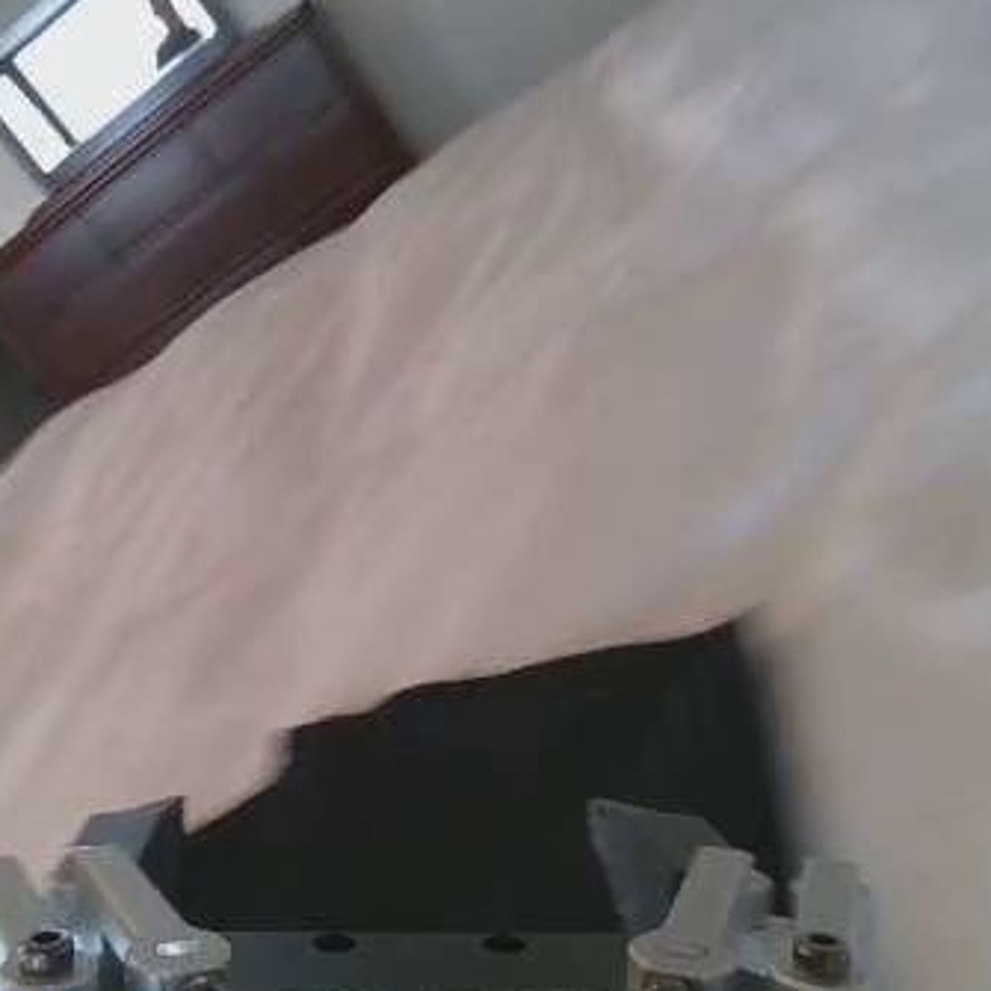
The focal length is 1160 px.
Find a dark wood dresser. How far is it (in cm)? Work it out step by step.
Location: (273, 146)
Opposite edges: (9, 350), (359, 82)
Size in the image = √((359 - 9)² + (350 - 82)²) = 441 px
Actual size ≈ 113.9 cm
Distance = focal length · actual size / size in the image = 1160 · 113.9 / 441 = 299.6 cm
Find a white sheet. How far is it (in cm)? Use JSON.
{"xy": [853, 315], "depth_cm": 46.0}
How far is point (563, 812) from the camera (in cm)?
33.8
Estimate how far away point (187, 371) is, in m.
1.20
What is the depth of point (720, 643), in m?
0.35
